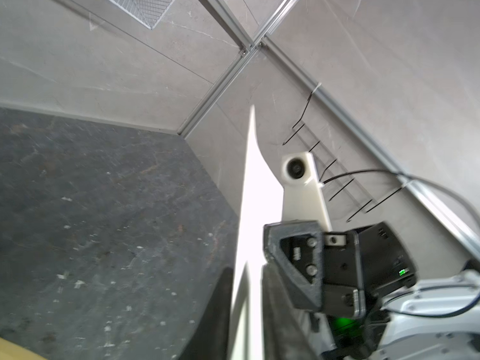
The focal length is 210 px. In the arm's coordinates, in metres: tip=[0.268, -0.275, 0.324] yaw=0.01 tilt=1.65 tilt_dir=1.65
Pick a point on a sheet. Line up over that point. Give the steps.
Sheet: pixel (246, 275)
Spot straight below the gripper: (246, 281)
Offset right in the image ≈ -0.004 m
Offset up in the image ≈ -0.003 m
Image right, in the arm's axes = (cos(yaw), sin(yaw)) = (cos(0.01), sin(0.01)) = (1.000, 0.010)
Image up, in the arm's axes = (-sin(yaw), cos(yaw)) = (-0.010, 1.000)
Move = offset right × image right + offset up × image up = -0.004 × (1.000, 0.010) + (-0.003) × (-0.010, 1.000) = (-0.004, -0.003) m
Goal = tip + move = (0.268, -0.275) + (-0.004, -0.003) = (0.264, -0.278) m
Length of the move = √((-0.004)² + (-0.003)²) = 0.005 m
Lined up already (within 0.02 m)? 0.005 < 0.02, so yes
